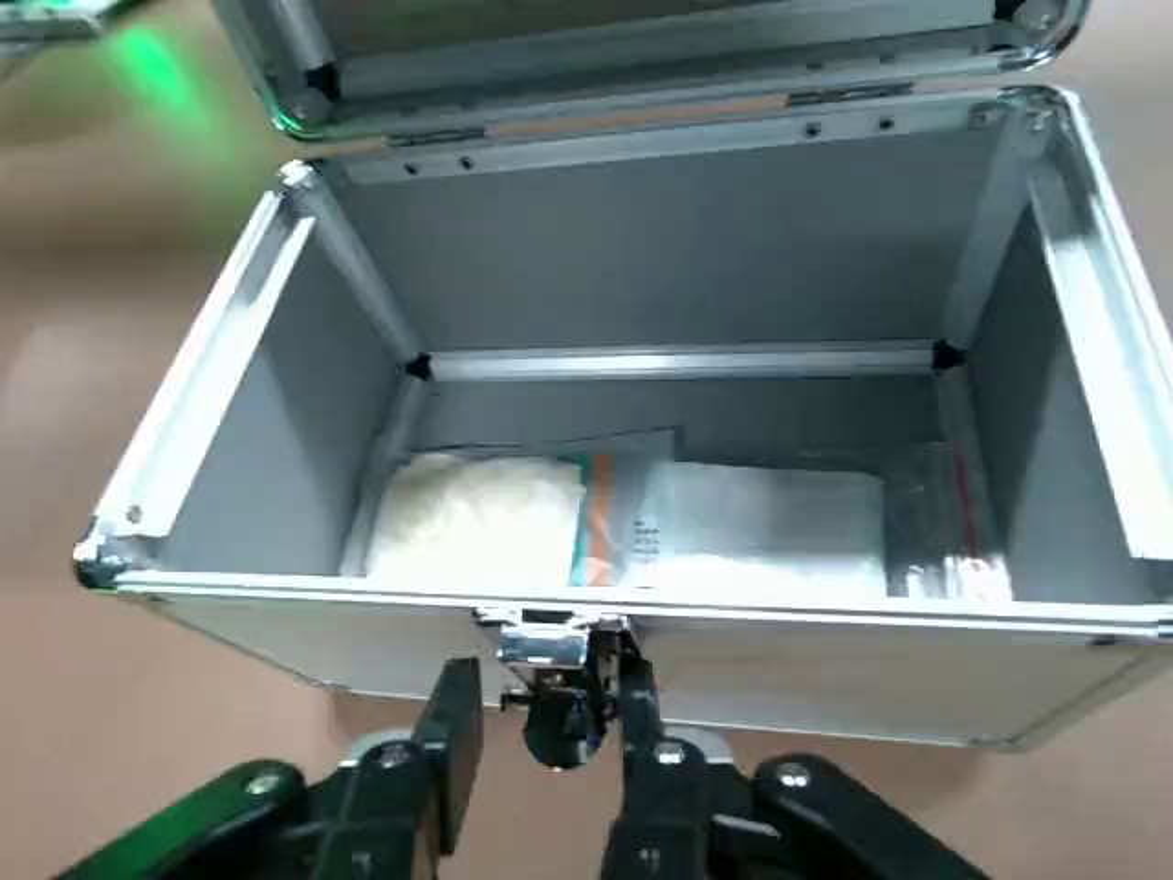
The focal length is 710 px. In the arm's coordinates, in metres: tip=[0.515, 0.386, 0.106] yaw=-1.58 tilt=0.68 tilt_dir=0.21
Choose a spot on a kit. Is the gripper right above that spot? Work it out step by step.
Kit: pixel (642, 255)
Going straight down, the gripper lands at: (549, 691)
Error right in the picture ≈ 0.024 m
Error up in the picture ≈ 0.163 m
Picture right, in the arm's axes = (cos(yaw), sin(yaw)) = (cos(-1.58), sin(-1.58)) = (-0.009, -1.000)
Picture up, in the arm's axes = (-sin(yaw), cos(yaw)) = (1.000, -0.009)
Move = error right * picture right + error up * picture up = 0.024 * (-0.009, -1.000) + 0.163 * (1.000, -0.009) = (0.163, -0.025) m
Goal = tip + move = (0.515, 0.386) + (0.163, -0.025) = (0.678, 0.361) m
Distance to move = sqrt(0.163^2 + (-0.025)^2) = 0.165 m
Lined up (within 0.02 m)? 0.165 >= 0.02, so no
